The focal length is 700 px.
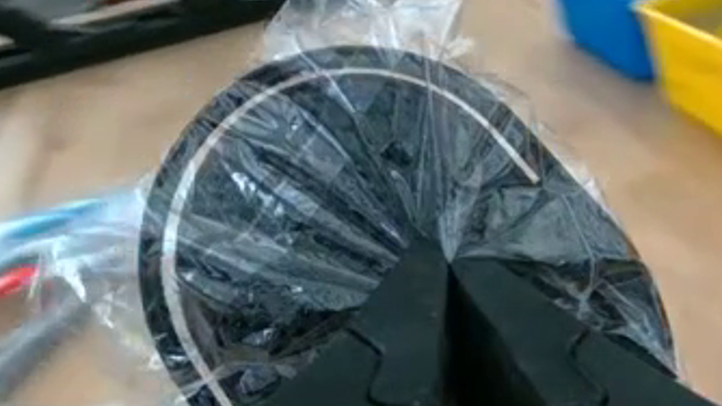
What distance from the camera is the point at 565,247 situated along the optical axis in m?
0.105

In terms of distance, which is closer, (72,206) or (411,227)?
(411,227)

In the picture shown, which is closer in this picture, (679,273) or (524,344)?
(524,344)

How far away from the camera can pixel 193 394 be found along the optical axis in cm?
10.7

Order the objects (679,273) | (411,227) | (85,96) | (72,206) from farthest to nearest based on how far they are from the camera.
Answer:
(85,96), (72,206), (679,273), (411,227)

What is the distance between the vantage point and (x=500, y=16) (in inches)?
20.79

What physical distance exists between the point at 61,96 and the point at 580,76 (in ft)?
1.318

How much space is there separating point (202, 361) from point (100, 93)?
493mm

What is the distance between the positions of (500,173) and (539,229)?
0.010 metres

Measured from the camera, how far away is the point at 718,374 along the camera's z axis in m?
0.232

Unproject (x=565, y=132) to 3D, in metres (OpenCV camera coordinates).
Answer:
(0.110, -0.038, 0.374)

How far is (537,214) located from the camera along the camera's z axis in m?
0.105

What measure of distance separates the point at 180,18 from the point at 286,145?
544 mm

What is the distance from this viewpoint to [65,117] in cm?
52.6

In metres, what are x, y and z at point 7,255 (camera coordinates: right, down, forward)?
(-0.169, 0.025, 0.337)

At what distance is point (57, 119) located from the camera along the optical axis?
0.524 meters

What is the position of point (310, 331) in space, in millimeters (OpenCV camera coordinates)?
(-7, 19, 105)

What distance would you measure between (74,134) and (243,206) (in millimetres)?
431

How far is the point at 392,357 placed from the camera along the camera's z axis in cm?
6.9

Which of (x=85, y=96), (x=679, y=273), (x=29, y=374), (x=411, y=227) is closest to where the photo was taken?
(x=411, y=227)

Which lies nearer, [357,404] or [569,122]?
[357,404]

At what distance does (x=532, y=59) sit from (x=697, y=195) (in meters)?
0.177

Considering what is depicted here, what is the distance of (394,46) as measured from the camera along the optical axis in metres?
0.113
